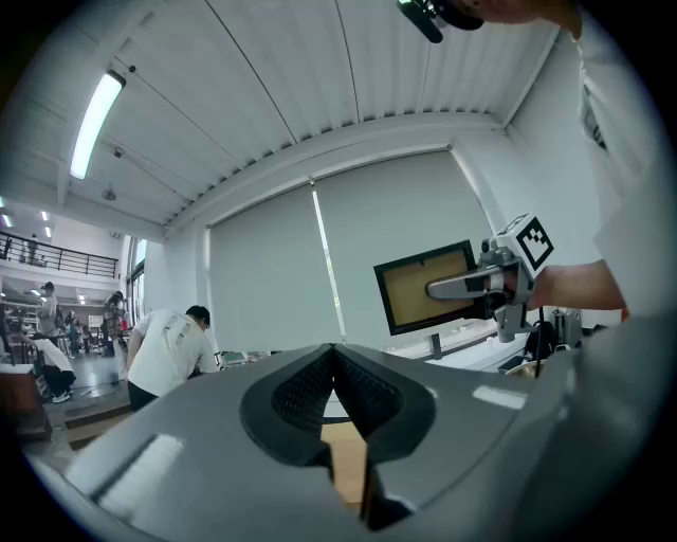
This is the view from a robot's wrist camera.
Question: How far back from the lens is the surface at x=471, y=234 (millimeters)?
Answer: 1325

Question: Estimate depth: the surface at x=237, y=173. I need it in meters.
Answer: 1.680

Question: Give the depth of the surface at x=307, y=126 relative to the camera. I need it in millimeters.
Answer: 1340

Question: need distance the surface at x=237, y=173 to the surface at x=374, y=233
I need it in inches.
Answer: 73.8

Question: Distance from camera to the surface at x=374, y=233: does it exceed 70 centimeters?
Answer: yes

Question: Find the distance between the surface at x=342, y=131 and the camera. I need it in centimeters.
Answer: 143.7

